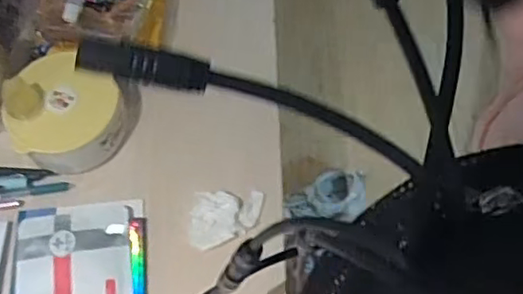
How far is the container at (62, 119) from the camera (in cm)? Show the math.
Opposite edges: (1, 111), (141, 111)
True span ≈ 15.8 cm
Span in the image = 141 − 1 = 140 px
Focal length ≈ 620 px
Depth = focal length × true span / span in the image = 620 × 15.8 / 140 = 70.0 cm
